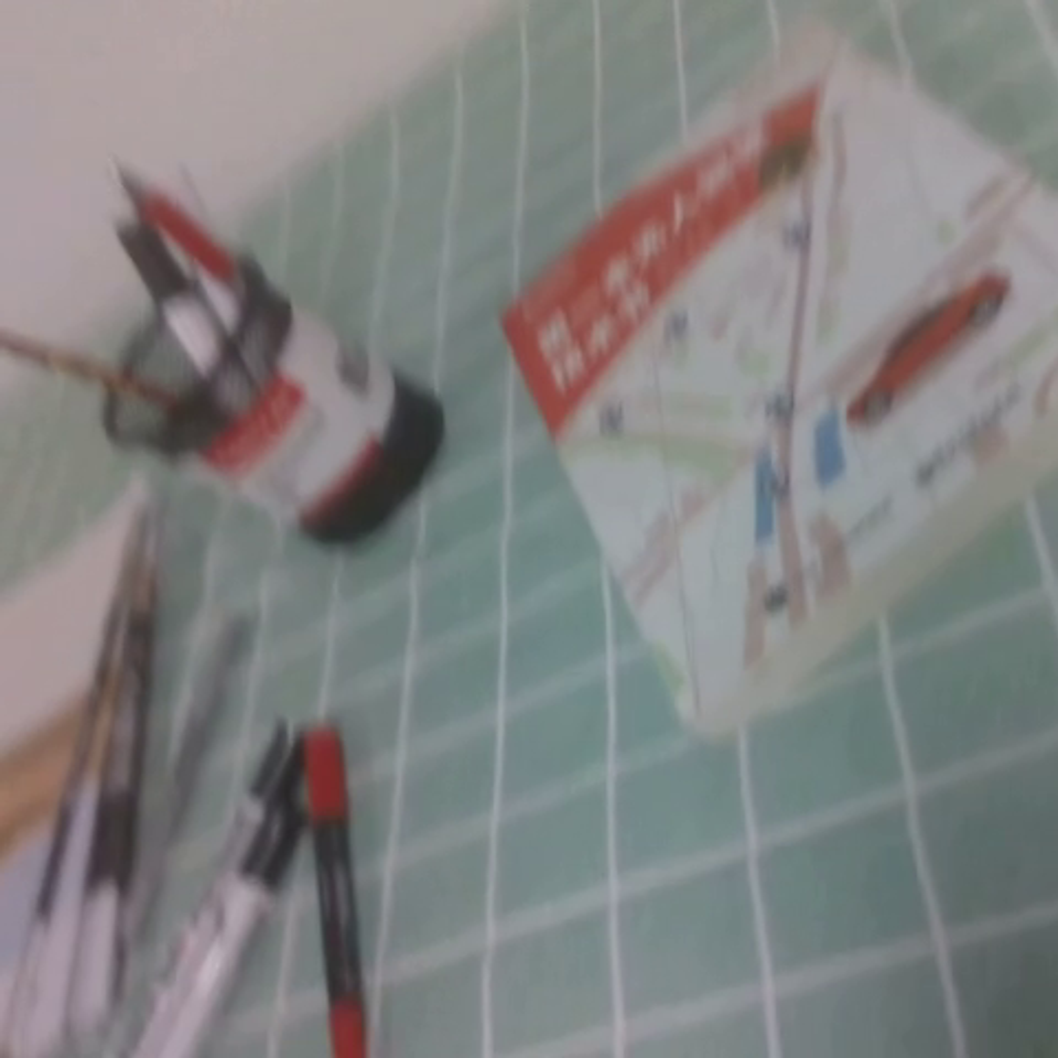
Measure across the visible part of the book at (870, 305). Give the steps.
Real size ≈ 17.0 cm
Edge pixels: (603, 546), (1024, 167)
Size in pixels = √((1024 - 603)² + (546 - 167)²) = 566 px
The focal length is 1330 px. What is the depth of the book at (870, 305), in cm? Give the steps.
Depth = focal length · real size / size in pixels = 1330 · 17.0 / 566 = 39.9 cm
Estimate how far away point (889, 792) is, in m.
0.331
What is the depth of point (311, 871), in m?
0.466
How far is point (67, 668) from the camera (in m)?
0.656
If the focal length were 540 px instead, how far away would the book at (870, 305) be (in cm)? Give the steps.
Depth = focal length · real size / size in pixels = 540 · 17.0 / 566 = 16.2 cm
